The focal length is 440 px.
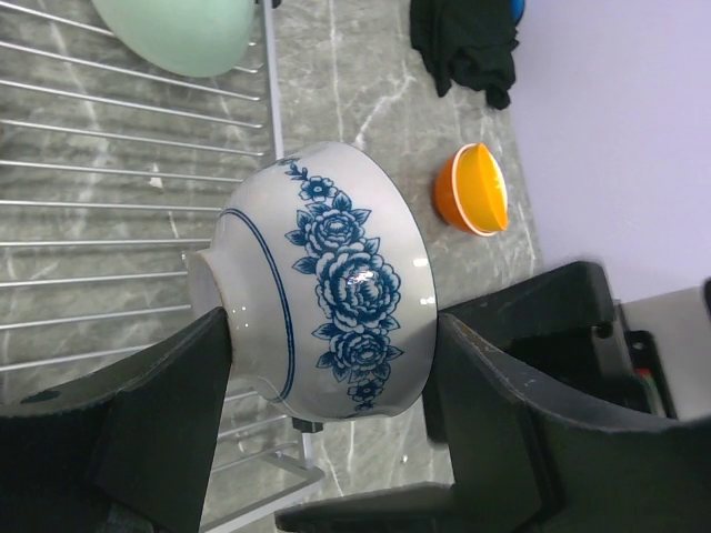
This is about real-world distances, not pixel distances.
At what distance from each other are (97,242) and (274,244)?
9.30 inches

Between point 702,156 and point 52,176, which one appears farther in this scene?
point 702,156

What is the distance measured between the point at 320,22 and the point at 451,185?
0.232 metres

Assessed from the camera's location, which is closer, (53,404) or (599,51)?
(53,404)

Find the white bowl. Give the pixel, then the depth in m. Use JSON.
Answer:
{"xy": [332, 255], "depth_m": 0.132}

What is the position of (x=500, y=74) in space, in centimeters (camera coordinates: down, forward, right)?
(-29.5, 65.5, 22.2)

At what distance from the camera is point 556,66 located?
68.7 cm

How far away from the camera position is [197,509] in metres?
0.115

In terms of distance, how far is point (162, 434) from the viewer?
0.094 metres

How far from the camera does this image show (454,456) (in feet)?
0.393

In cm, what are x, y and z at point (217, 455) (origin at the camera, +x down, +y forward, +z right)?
(15.2, 35.2, -11.1)

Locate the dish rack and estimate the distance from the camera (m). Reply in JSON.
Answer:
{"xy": [133, 202], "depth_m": 0.330}

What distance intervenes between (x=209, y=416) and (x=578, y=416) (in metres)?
0.097

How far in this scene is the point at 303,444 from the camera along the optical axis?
32.7 centimetres

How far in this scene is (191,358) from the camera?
109mm

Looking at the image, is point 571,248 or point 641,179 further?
point 571,248

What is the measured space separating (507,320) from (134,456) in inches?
4.67

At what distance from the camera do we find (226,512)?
0.351m

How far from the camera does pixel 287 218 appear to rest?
0.137m
